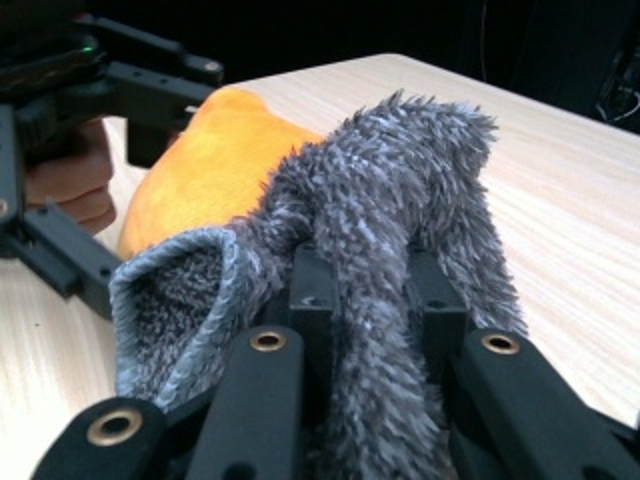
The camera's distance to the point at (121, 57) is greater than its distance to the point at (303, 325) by 11.1 cm.
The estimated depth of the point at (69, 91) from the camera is 16.5 cm.
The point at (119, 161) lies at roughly 40.6 cm from the camera.
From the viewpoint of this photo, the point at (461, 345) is 7.4 cm away.
